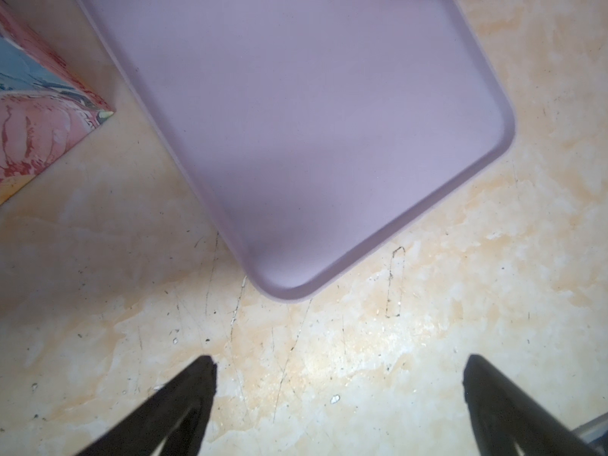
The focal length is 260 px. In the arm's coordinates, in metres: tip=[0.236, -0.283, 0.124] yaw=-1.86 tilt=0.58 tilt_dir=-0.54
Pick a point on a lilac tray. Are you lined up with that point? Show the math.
Lilac tray: at (327, 111)
Going straight down, the gripper lands at: (313, 307)
Error right in the image ~ 0.010 m
Error up in the image ~ 0.151 m
Image right, in the arm's axes = (cos(yaw), sin(yaw)) = (cos(-1.86), sin(-1.86)) = (-0.285, -0.958)
Image up, in the arm's axes = (-sin(yaw), cos(yaw)) = (0.958, -0.285)
Move = error right * image right + error up * image up = 0.010 * (-0.285, -0.958) + 0.151 * (0.958, -0.285) = (0.142, -0.053) m
New position = tip + move = (0.236, -0.283) + (0.142, -0.053) = (0.378, -0.336) m
Distance to move = sqrt(0.142**2 + (-0.053)**2) = 0.152 m
Lined up (within 0.02 m)? 0.152 >= 0.02, so no
